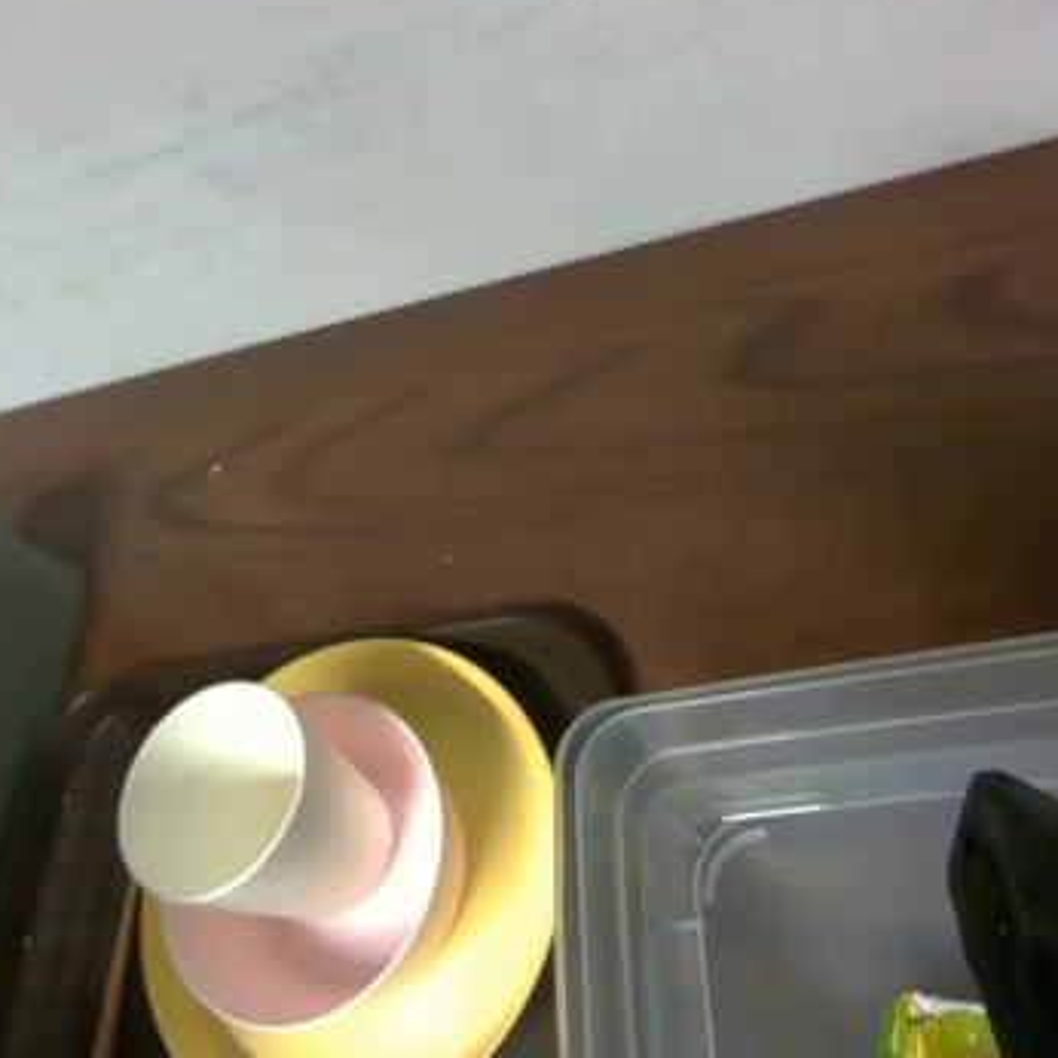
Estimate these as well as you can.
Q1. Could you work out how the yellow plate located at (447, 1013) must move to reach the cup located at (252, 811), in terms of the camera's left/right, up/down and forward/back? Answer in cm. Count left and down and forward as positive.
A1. [6.7, -7.1, -0.3]

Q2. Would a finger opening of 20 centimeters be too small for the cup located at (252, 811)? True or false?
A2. False

